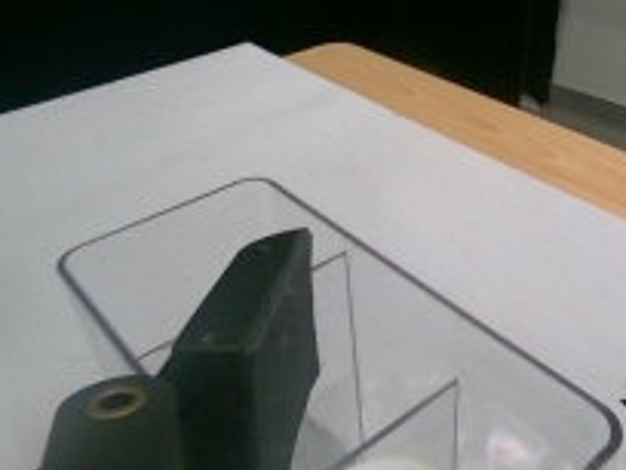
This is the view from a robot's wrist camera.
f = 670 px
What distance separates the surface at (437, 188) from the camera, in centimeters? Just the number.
37.4
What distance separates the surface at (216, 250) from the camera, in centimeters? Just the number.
20.3
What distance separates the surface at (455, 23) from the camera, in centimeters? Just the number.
127.0
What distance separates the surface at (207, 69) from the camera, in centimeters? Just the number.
55.2
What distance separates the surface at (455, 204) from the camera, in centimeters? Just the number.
35.9
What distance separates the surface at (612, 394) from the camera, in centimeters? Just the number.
24.1
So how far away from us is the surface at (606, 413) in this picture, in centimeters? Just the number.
11.0
